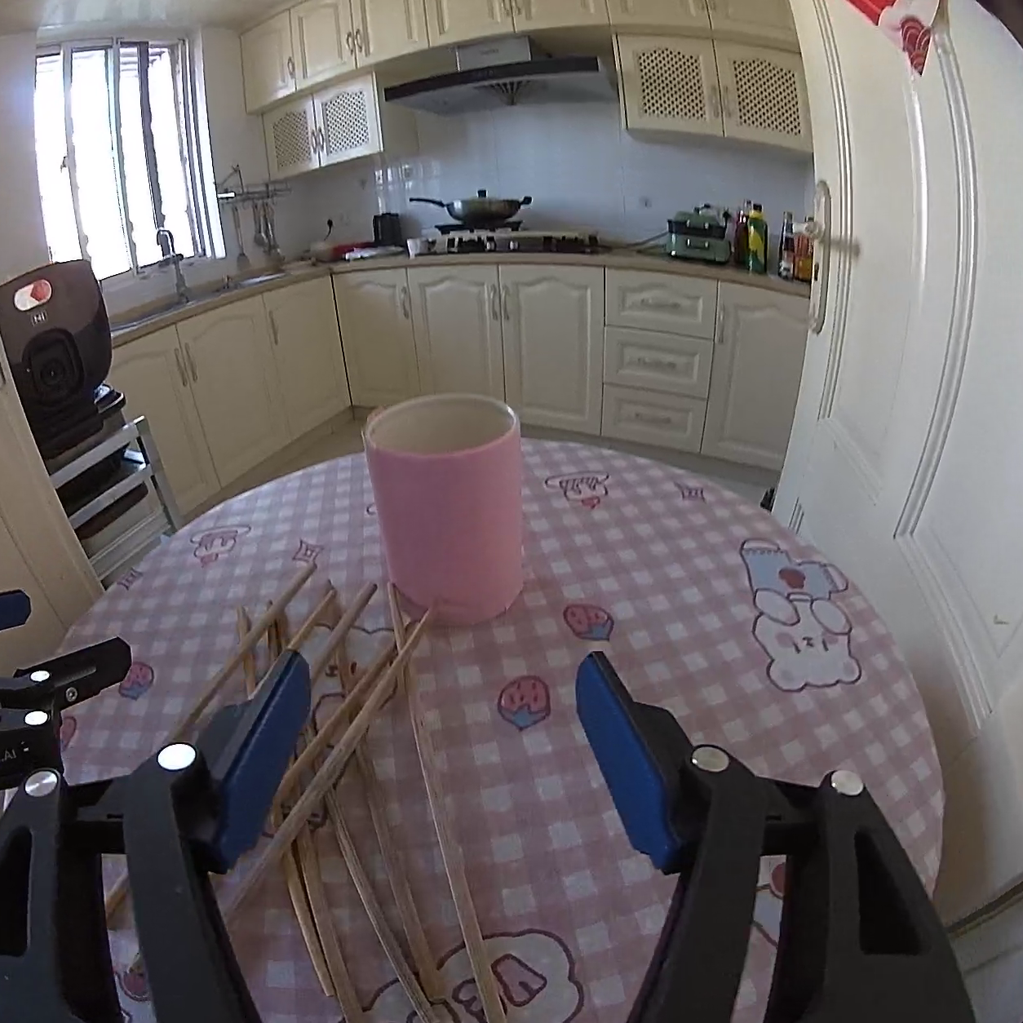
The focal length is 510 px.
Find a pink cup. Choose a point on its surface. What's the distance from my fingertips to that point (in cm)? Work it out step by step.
Where the fingertips would meet: at (446, 669), depth ~ 12.9 cm
Pink cup: at (445, 498), depth ~ 23.5 cm
Ahead = object depth - fingertip depth = 23.5 - 12.9 = 10.6 cm
Right of the fingertips ~ 0.0 cm
Down from the fingertips ~ -5.1 cm
Total distance = sqrt(ahead**2 + right**2 + down**2) = sqrt(10.6**2 + 0.0**2 + (-5.1)**2) = 11.8 cm
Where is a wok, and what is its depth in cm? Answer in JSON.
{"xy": [481, 211], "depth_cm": 178.3}
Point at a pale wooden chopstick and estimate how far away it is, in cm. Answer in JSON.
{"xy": [453, 863], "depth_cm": 16.6}
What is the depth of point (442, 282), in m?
1.818
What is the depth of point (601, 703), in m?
0.100
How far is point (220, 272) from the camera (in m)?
2.075
